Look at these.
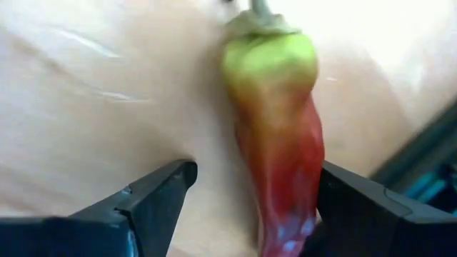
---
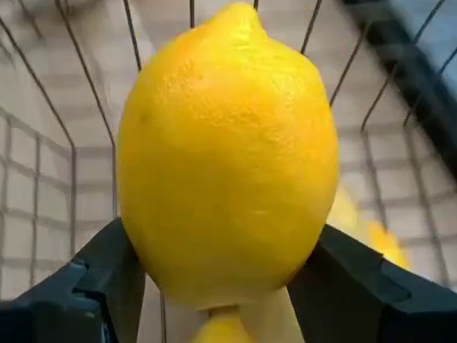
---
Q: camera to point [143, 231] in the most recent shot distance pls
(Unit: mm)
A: 77 mm
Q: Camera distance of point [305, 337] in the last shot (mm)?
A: 91 mm
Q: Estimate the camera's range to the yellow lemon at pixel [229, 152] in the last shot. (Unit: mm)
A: 69 mm
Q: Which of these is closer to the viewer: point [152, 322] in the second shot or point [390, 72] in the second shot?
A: Point [152, 322] in the second shot
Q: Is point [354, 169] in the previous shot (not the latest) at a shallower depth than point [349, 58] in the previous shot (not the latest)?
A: No
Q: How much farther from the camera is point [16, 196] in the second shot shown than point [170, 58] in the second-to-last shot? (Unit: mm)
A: 151 mm
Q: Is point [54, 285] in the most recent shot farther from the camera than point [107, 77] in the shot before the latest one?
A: No
